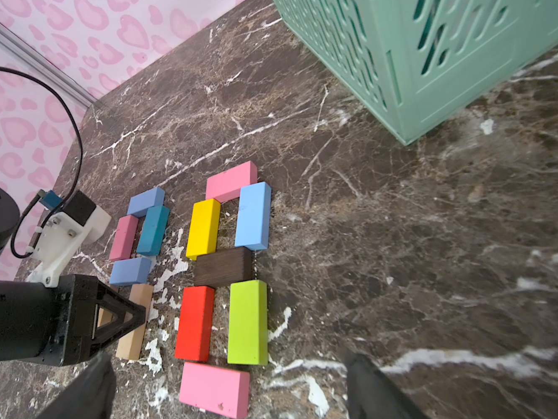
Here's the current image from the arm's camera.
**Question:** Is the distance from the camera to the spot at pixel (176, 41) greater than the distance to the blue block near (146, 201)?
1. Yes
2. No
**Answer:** 1

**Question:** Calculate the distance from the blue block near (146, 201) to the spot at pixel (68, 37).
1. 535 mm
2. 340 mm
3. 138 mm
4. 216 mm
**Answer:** 1

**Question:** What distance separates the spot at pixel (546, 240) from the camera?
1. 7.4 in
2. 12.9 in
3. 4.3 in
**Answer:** 1

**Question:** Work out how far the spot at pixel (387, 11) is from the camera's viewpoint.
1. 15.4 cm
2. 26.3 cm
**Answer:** 1

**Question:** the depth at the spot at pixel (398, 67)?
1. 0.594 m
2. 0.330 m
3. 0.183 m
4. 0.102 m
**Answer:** 3

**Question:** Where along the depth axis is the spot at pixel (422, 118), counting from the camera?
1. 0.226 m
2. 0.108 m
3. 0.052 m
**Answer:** 1

